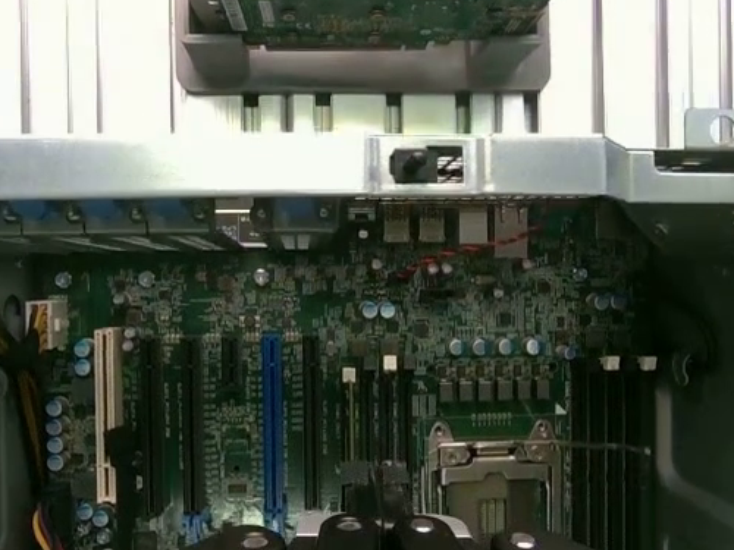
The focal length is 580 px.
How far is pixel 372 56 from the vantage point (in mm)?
320

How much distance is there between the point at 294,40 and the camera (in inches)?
11.41

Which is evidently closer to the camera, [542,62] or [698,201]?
[698,201]

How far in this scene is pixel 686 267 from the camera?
0.292m

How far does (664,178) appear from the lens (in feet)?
0.590

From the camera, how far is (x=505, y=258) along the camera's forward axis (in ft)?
1.023

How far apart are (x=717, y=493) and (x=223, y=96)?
32.1 centimetres

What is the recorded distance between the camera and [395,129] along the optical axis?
0.326 meters

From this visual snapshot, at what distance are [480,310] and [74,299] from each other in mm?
211

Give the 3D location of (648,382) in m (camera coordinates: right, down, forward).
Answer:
(0.153, 0.058, 0.319)

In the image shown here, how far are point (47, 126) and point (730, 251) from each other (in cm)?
33.0

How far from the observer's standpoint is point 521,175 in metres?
0.158

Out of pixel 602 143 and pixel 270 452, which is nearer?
pixel 602 143

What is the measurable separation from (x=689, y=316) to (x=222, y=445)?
0.804ft

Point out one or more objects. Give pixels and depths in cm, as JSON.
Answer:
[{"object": "motherboard", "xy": [314, 367], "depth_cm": 29.2}]

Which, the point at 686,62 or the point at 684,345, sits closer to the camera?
the point at 684,345

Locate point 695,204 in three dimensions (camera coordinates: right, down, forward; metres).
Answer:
(0.102, -0.022, 0.183)

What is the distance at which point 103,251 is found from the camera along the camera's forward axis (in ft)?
0.887
